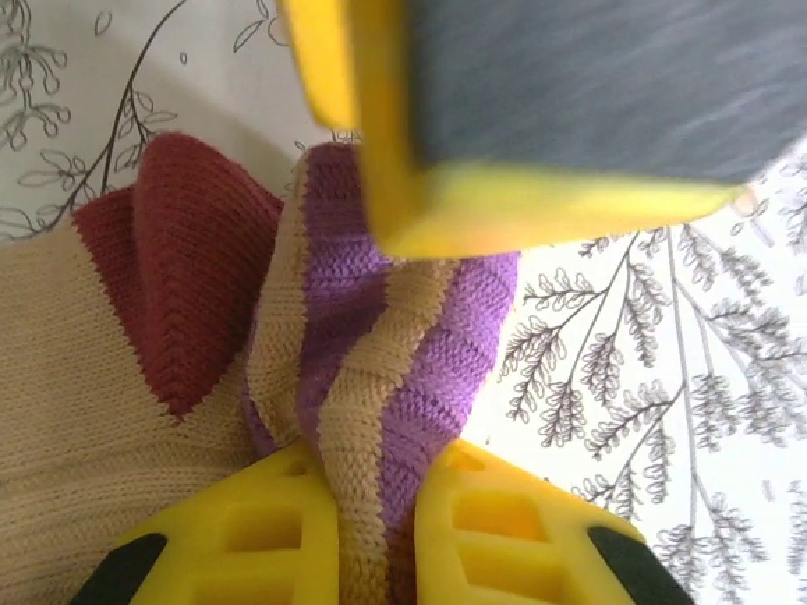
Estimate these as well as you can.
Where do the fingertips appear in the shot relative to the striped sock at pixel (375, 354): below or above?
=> Below
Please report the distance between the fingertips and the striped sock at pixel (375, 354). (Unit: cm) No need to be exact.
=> Approximately 3cm
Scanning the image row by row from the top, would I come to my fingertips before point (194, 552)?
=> Yes
